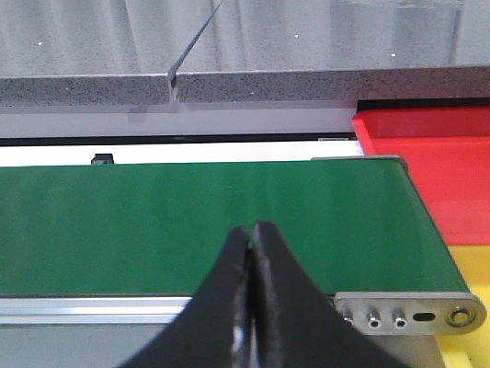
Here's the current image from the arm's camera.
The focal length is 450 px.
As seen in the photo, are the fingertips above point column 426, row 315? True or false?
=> True
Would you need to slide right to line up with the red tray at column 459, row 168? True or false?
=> True
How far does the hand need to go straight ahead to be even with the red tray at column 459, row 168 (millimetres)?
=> 351mm
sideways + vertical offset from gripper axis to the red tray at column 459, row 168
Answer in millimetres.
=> Right 221mm; down 133mm
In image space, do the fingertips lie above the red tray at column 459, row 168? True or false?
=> False
